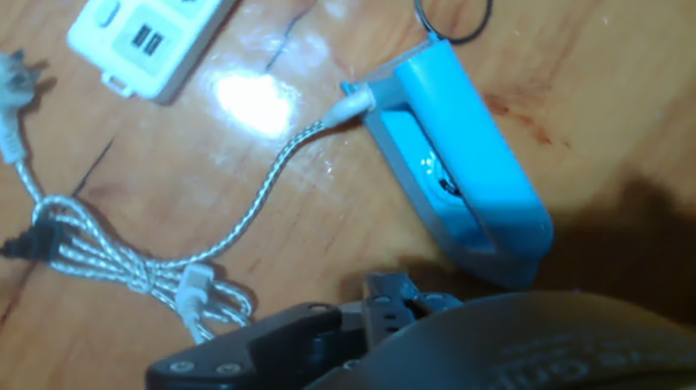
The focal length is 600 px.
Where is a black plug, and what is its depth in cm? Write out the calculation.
Position in the image: (35, 247)
Edge pixels: (31, 260), (36, 223)
Apparent size = √((36 - 31)² + (260 - 223)²) = 37 px
Real size ≈ 2.3 cm
Distance from the camera = focal length · real size / apparent size = 600 · 2.3 / 37 = 37.3 cm
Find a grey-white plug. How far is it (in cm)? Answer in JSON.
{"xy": [2, 77], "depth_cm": 38.9}
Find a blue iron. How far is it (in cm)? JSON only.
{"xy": [431, 126], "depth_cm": 30.8}
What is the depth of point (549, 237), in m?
0.304
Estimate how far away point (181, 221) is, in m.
0.409
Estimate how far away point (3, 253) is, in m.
0.353
